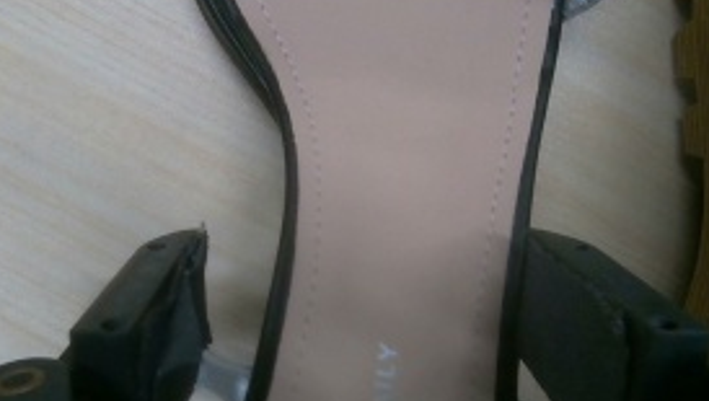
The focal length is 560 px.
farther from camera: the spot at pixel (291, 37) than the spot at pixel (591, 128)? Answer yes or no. No
